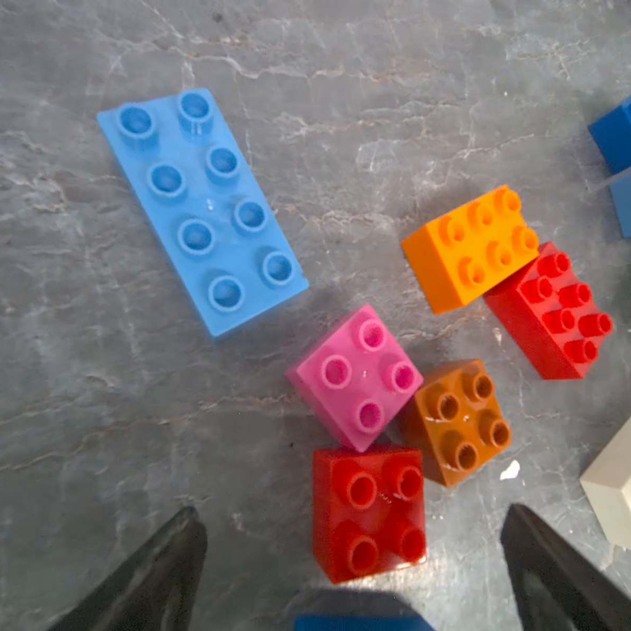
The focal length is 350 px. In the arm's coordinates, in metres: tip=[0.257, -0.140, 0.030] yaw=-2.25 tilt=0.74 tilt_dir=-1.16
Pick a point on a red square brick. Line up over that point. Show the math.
Red square brick: pixel (369, 511)
Going straight down, the gripper lands at: (342, 511)
Gap right in the picture ≈ 0.008 m
Gap up in the picture ≈ -0.001 m
Picture right, in the arm's axes = (cos(yaw), sin(yaw)) = (cos(-2.25), sin(-2.25)) = (-0.628, -0.778)
Picture up, in the arm's axes = (-sin(yaw), cos(yaw)) = (0.778, -0.628)
Move = gap right · picture right + gap up · picture up = 0.008 · (-0.628, -0.778) + (-0.001) · (0.778, -0.628) = (-0.006, -0.006) m
New position = tip + move = (0.257, -0.140) + (-0.006, -0.006) = (0.251, -0.146) m
Distance to move = √((-0.006)² + (-0.006)²) = 0.008 m
Lined up already (within 0.02 m)? 0.008 < 0.02, so yes
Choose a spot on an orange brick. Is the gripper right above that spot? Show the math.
Orange brick: pixel (472, 249)
Going straight down, the gripper lands at: (342, 511)
Gap right in the picture ≈ 0.053 m
Gap up in the picture ≈ 0.080 m
Picture right, in the arm's axes = (cos(yaw), sin(yaw)) = (cos(-2.25), sin(-2.25)) = (-0.628, -0.778)
Picture up, in the arm's axes = (-sin(yaw), cos(yaw)) = (0.778, -0.628)
Move = gap right · picture right + gap up · picture up = 0.053 · (-0.628, -0.778) + 0.080 · (0.778, -0.628) = (0.029, -0.091) m
New position = tip + move = (0.257, -0.140) + (0.029, -0.091) = (0.286, -0.231) m
Distance to move = √(0.029² + (-0.091)²) = 0.096 m
Lined up (within 0.02 m)? 0.096 ≥ 0.02, so no
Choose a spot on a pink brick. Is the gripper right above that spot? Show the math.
Pink brick: pixel (355, 377)
Going straight down, the gripper lands at: (342, 511)
Gap right in the picture ≈ 0.005 m
Gap up in the picture ≈ 0.035 m
Picture right, in the arm's axes = (cos(yaw), sin(yaw)) = (cos(-2.25), sin(-2.25)) = (-0.628, -0.778)
Picture up, in the arm's axes = (-sin(yaw), cos(yaw)) = (0.778, -0.628)
Move = gap right · picture right + gap up · picture up = 0.005 · (-0.628, -0.778) + 0.035 · (0.778, -0.628) = (0.024, -0.026) m
New position = tip + move = (0.257, -0.140) + (0.024, -0.026) = (0.281, -0.166) m
Distance to move = √(0.024² + (-0.026)²) = 0.035 m
Lined up (within 0.02 m)? 0.035 ≥ 0.02, so no
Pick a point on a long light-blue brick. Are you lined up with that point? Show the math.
Long light-blue brick: pixel (201, 213)
Going straight down, the gripper lands at: (342, 511)
Gap right in the picture ≈ -0.042 m
Gap up in the picture ≈ 0.078 m
Picture right, in the arm's axes = (cos(yaw), sin(yaw)) = (cos(-2.25), sin(-2.25)) = (-0.628, -0.778)
Picture up, in the arm's axes = (-sin(yaw), cos(yaw)) = (0.778, -0.628)
Move = gap right · picture right + gap up · picture up = -0.042 · (-0.628, -0.778) + 0.078 · (0.778, -0.628) = (0.087, -0.016) m
New position = tip + move = (0.257, -0.140) + (0.087, -0.016) = (0.344, -0.156) m
Distance to move = √(0.087² + (-0.016)²) = 0.088 m
Lined up (within 0.02 m)? 0.088 ≥ 0.02, so no
